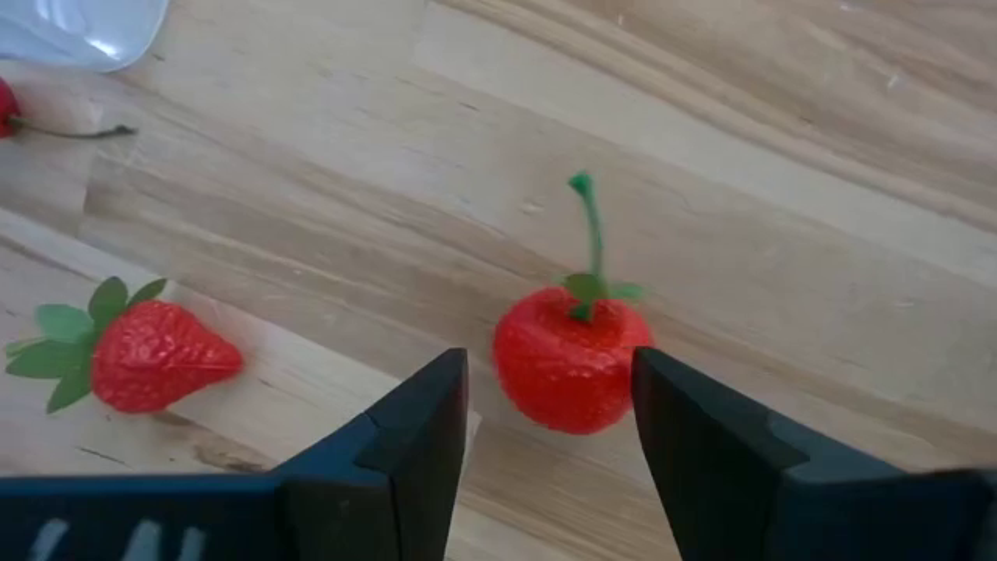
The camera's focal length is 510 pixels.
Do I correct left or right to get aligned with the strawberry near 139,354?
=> Easy: left.
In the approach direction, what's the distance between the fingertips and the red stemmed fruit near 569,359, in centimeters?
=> Looks like 1.2 cm.
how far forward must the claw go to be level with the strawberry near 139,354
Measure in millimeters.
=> Looks like 29 mm.
